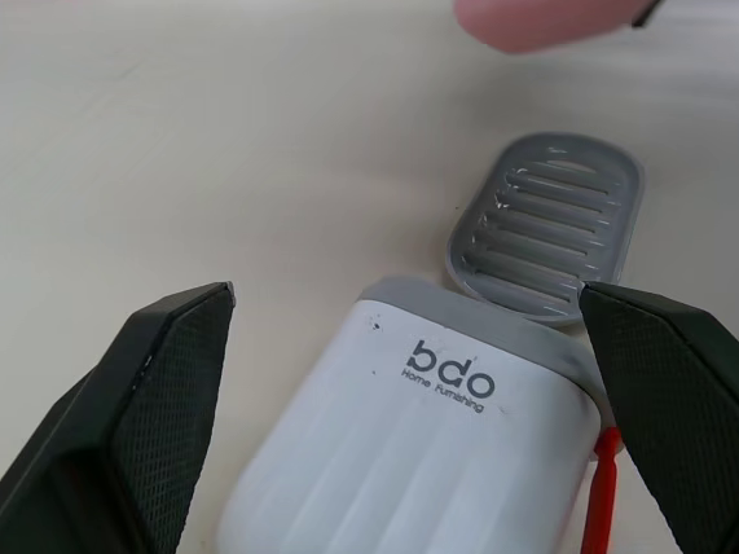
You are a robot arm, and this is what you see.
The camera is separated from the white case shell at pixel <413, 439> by 10.4 cm.
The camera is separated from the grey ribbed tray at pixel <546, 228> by 18.4 cm.
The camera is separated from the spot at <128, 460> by 6.1 cm.
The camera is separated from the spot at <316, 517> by 9.7 cm.
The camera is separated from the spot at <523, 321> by 12.0 cm.
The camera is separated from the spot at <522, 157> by 21.0 cm.
